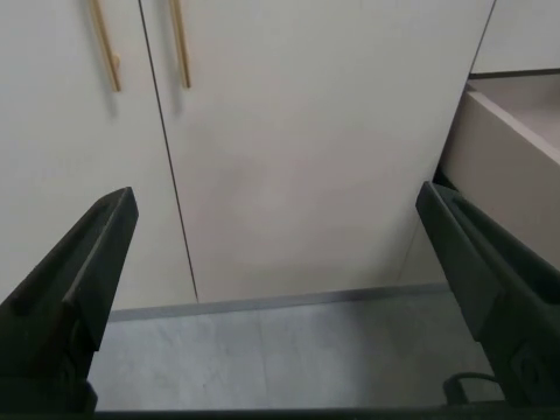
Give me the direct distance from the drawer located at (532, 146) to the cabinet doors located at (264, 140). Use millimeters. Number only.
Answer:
299
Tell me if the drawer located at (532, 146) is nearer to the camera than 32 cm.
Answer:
No.
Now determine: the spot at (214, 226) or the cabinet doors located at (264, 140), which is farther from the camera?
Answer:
spot at (214, 226)
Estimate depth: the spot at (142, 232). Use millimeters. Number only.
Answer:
557
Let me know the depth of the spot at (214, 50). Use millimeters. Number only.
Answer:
410
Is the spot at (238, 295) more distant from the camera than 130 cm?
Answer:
No.
